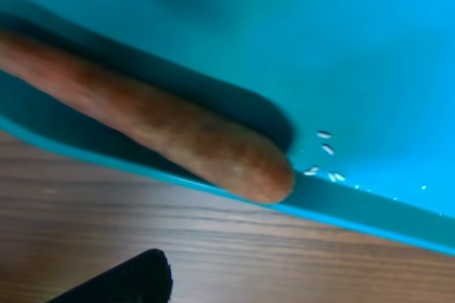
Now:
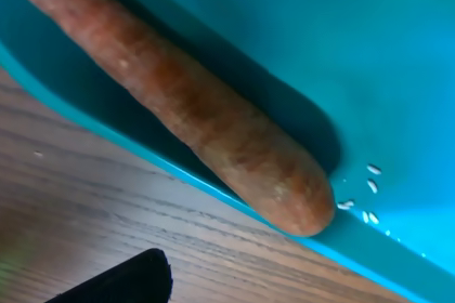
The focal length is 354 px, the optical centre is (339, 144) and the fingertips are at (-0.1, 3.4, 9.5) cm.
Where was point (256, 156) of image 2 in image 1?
[211, 145]
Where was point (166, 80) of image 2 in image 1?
[122, 104]
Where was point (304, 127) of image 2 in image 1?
[252, 113]
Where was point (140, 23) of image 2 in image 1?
[90, 65]
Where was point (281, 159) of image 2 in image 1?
[233, 143]
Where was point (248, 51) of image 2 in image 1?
[183, 62]
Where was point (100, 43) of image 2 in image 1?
[63, 89]
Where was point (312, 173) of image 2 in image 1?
[264, 149]
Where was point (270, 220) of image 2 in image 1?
[241, 196]
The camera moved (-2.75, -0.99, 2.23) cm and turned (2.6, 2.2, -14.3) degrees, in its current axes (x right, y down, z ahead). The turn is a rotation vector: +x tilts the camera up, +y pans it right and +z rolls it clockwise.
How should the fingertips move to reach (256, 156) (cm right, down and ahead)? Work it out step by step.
Same point in image 1: (211, 145)
Lens distortion: small
Corrected for the turn = (211, 145) rotated by (-2.6, -2.2, 14.3) degrees = (197, 127)
Disparity in x = 197 - 256 = -59 px
Pixels from centre = 197 - 339 = -142 px
Depth = (focal length · move right - pixels from centre · move ahead) / disparity = (354 · (-2.75) - (-142) · 2.23) / (-59) = (-973.5 - (-316.66)) / (-59) = -656.84 / (-59) = 11.1 cm
Right of the camera = (x - centre x) · depth / focal length = (256 - 339) · 11.1 / 354 = -2.6 cm
Down from the camera = (y - centre y) · depth / focal length = (156 - 144) · 11.1 / 354 = 0.4 cm
Offset = (right, down, depth) - fingertips = (-2.6, 0.4, 11.1) - (-0.1, 3.4, 9.5) = (-2.5, -3.0, 1.6) cm
Between the fingers? no
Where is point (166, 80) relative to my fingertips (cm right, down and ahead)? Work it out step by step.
Same point in image 1: (122, 104)
Lens distortion: small
Corrected for the turn = (122, 104) rotated by (-2.6, -2.2, 14.3) degrees = (120, 64)
Disparity in x = 120 - 166 = -46 px
Pixels from centre = 120 - 339 = -219 px
Depth = (focal length · move right - pixels from centre · move ahead) / disparity = (354 · (-2.75) - (-219) · 2.23) / (-46) = (-973.5 - (-488.37)) / (-46) = -485.13 / (-46) = 10.5 cm
Right of the camera = (x - centre x) · depth / focal length = (166 - 339) · 10.5 / 354 = -5.1 cm
Down from the camera = (y - centre y) · depth / focal length = (80 - 144) · 10.5 / 354 = -1.9 cm
Offset = (right, down, depth) - fingertips = (-5.1, -1.9, 10.5) - (-0.1, 3.4, 9.5) = (-5.0, -5.3, 1.0) cm
Between the fingers? no
